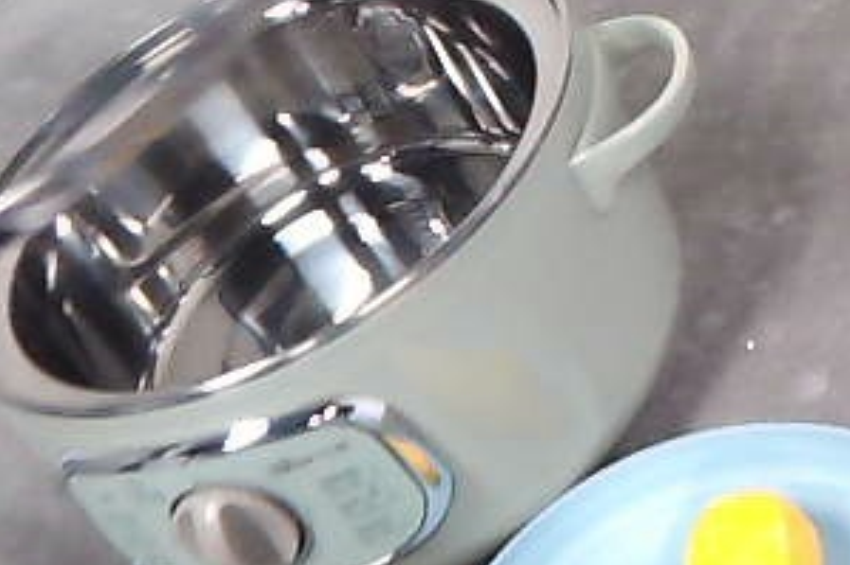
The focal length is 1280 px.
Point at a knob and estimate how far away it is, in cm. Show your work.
Position in the image: (234, 529)
Endpoints: (177, 532), (302, 532)
Apparent size = 302 - 177 = 125 px
True size ≈ 3.9 cm
Depth = focal length * true size / apparent size = 1280 * 3.9 / 125 = 39.9 cm
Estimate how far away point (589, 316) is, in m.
0.422
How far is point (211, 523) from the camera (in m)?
0.388
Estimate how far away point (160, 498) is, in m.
0.390
